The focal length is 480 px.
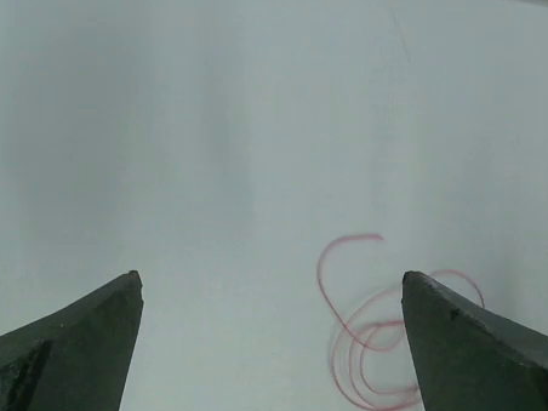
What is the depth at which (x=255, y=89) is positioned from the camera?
35.3 centimetres

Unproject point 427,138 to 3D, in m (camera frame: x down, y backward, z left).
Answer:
(-0.056, -0.400, -0.129)

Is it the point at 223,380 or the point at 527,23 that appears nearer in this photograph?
the point at 223,380

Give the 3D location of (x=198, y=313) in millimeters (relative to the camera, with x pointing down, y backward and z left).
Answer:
(76, -329, 53)

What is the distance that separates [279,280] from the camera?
350 millimetres

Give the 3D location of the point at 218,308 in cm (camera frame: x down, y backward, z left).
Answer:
(7.3, -33.4, 3.9)

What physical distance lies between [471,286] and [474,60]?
0.20 meters

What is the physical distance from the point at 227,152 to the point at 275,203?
0.169ft

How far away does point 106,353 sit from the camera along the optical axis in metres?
0.12

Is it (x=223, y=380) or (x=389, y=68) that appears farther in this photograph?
(x=389, y=68)

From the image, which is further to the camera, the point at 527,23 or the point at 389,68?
the point at 527,23

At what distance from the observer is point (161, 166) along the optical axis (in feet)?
1.07

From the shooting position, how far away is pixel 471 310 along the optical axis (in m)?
0.11

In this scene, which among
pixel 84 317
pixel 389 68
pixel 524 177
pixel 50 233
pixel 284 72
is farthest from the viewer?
pixel 524 177

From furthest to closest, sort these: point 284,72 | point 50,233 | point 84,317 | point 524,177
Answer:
1. point 524,177
2. point 284,72
3. point 50,233
4. point 84,317

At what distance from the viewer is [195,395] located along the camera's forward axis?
0.33 metres

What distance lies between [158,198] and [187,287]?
6.5cm

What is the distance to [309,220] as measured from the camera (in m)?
0.36

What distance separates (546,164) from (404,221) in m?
0.17

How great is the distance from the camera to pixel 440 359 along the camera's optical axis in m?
0.11

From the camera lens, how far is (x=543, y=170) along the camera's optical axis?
1.445 feet

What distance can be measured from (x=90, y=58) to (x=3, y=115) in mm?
66

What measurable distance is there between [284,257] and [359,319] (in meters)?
0.08
